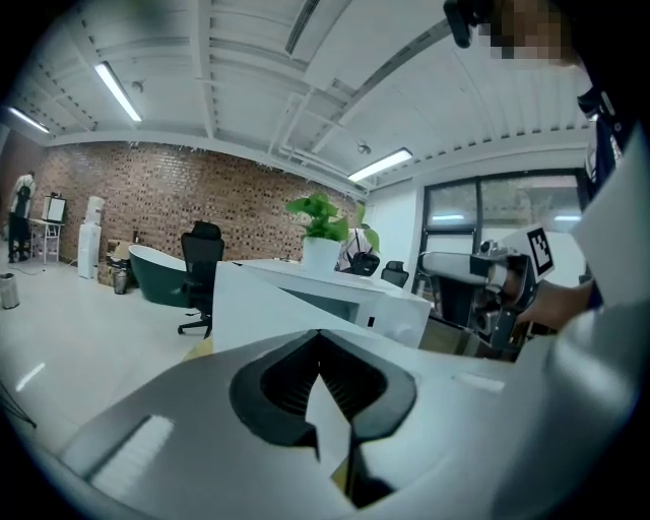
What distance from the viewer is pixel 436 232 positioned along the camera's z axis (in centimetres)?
227.3

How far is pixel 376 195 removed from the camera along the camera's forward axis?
3222 mm

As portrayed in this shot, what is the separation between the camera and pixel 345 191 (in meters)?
3.105

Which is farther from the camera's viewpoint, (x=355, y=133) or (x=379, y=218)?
(x=379, y=218)

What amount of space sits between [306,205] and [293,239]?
8.128 ft

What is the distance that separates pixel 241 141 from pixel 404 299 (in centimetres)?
330.7

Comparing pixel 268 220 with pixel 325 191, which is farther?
pixel 325 191

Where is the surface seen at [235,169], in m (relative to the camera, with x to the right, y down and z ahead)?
(-1.428, -1.515, 2.183)

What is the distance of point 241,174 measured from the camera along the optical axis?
2239 mm

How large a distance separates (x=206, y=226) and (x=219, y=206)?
107.3 centimetres

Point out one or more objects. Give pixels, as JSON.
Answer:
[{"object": "door", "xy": [258, 311]}]

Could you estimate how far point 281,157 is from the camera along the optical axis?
2467mm

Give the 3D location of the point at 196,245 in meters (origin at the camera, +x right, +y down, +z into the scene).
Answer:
(-1.200, -0.135, 1.260)

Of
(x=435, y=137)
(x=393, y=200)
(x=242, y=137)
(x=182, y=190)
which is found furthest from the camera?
(x=393, y=200)

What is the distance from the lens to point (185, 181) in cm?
183.9

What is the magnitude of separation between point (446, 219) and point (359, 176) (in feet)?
5.446

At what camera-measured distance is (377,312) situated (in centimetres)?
27.8

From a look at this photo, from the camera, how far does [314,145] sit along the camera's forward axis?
7.319 ft
